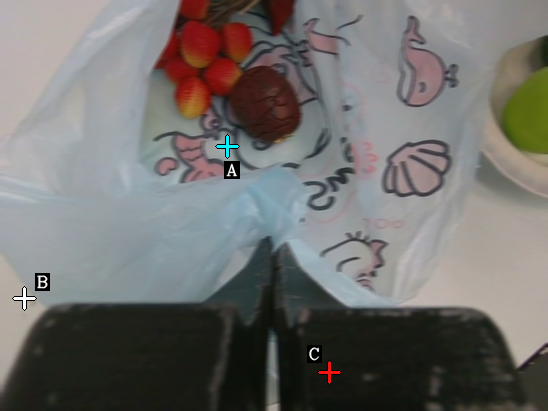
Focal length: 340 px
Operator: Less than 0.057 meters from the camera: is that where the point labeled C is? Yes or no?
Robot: Yes.
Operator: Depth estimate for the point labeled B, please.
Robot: Approx. 0.323 meters.
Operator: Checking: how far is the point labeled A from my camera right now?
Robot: Approx. 0.350 meters.
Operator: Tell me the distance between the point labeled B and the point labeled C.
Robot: Approx. 0.392 meters.
